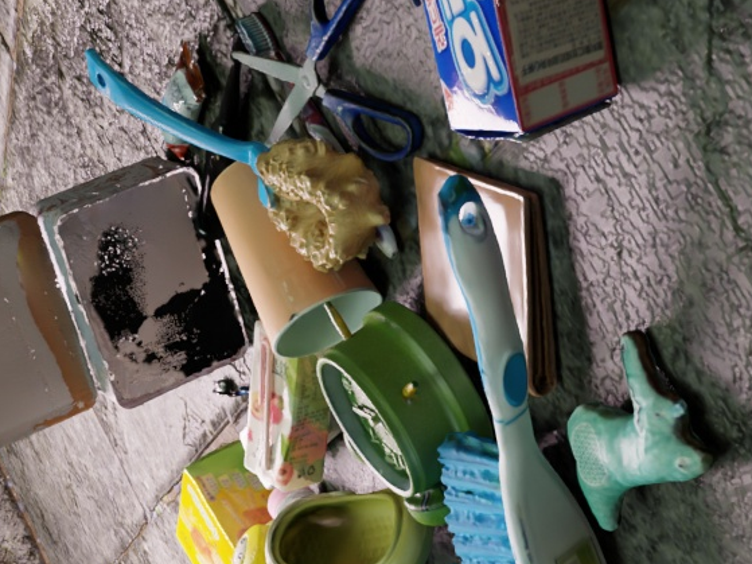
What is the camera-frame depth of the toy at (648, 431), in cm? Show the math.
Edge pixels: (620, 338), (703, 474)
Physical size across the view ≈ 7.7 cm
Size in the image = sqrt((703 - 620)^2 + (474 - 338)^2) = 159 px
Focal length ≈ 1230 px
Distance from the camera = focal length * physical size / size in the image = 1230 * 7.7 / 159 = 59.6 cm
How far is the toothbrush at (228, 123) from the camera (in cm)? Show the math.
Edge pixels: (209, 42), (208, 234)
Physical size across the view ≈ 13.7 cm
Size in the image = sqrt((209 - 208)^2 + (234 - 42)^2) = 192 px
Distance from the camera = focal length * physical size / size in the image = 1230 * 13.7 / 192 = 87.8 cm
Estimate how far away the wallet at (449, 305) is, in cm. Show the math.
Edge pixels: (416, 158), (546, 394)
Physical size across the view ≈ 14.5 cm
Size in the image = sqrt((546 - 416)^2 + (394 - 158)^2) = 269 px
Distance from the camera = focal length * physical size / size in the image = 1230 * 14.5 / 269 = 66.3 cm
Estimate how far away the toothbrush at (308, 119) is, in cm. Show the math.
Edge pixels: (239, 17), (393, 258)
Physical size across the view ≈ 17.8 cm
Size in the image = sqrt((393 - 239)^2 + (258 - 17)^2) = 286 px
Distance from the camera = focal length * physical size / size in the image = 1230 * 17.8 / 286 = 76.6 cm
